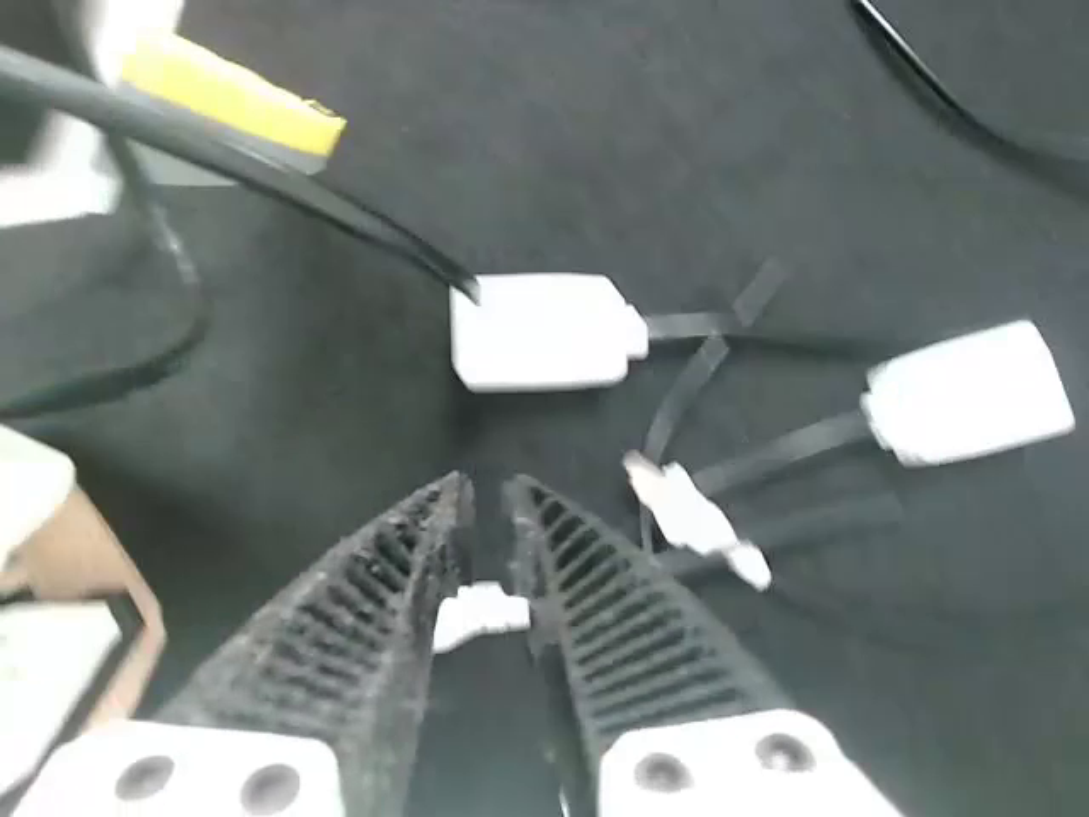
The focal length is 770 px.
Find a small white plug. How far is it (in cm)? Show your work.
Pixel: (689, 519)
Edges: (627, 454), (754, 587)
Span in pixels = √((754 − 627)² + (587 − 454)²) = 184 px
Real span ≈ 5.9 cm
Distance = focal length × real span ÷ span in pixels = 770 × 5.9 ÷ 184 = 24.7 cm
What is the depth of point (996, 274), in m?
0.263
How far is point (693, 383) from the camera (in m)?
0.251
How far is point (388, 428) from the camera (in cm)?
24.3
